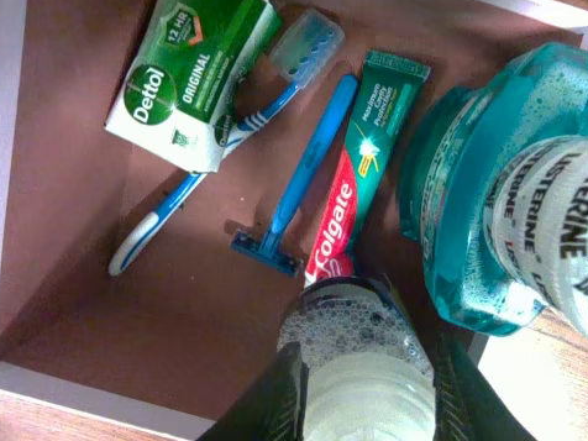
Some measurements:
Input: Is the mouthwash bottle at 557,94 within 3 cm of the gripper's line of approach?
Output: nope
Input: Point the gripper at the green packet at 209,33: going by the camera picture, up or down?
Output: up
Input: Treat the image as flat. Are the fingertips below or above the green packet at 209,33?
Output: below
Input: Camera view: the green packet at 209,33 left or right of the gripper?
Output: left
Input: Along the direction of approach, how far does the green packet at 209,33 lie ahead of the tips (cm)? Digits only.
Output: 12.7
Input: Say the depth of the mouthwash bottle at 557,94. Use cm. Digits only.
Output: 9.3
